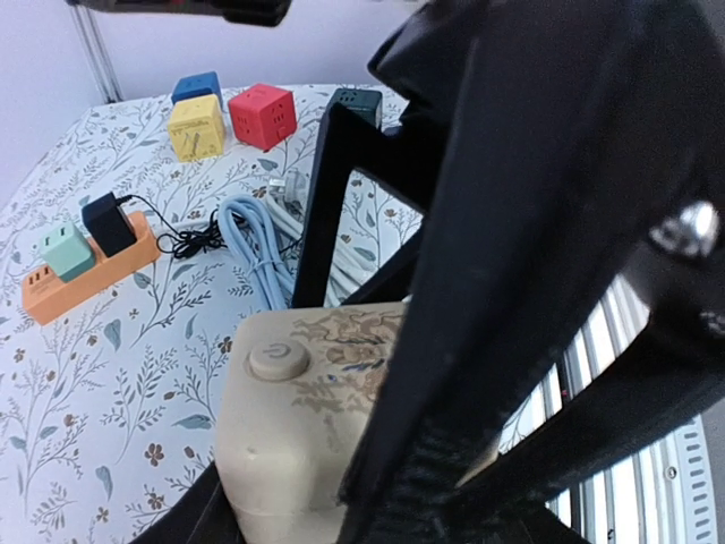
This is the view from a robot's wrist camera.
If the black adapter and the yellow cube at pixel (197, 133) swapped places, would the black adapter look bigger to the camera afterward?
[A] yes
[B] no
B
If a printer prints this photo starting from its top edge, which of the black adapter or the yellow cube at pixel (197, 133) gets printed first?
[A] the black adapter
[B] the yellow cube
B
Imagine walking toward the camera from a point far beyond both objects along its line of sight. Which would you reach first, the black adapter or the yellow cube at pixel (197, 133)?
[A] the yellow cube
[B] the black adapter
A
If the photo were rotated 90 degrees clockwise, which would be further left: the yellow cube at pixel (197, 133) or the black adapter?
[A] the black adapter
[B] the yellow cube
A
